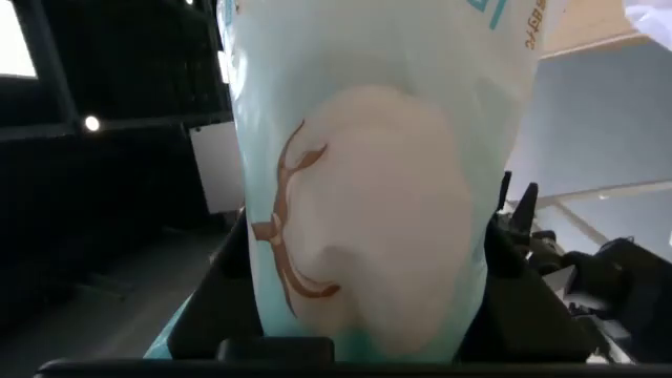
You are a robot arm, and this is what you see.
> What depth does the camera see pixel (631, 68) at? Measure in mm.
1484
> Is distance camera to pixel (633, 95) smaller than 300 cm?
yes
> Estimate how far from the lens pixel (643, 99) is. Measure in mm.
1456
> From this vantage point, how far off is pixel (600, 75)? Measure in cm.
161.0
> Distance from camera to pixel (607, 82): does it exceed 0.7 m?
yes
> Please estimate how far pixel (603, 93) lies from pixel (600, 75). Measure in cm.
9.8
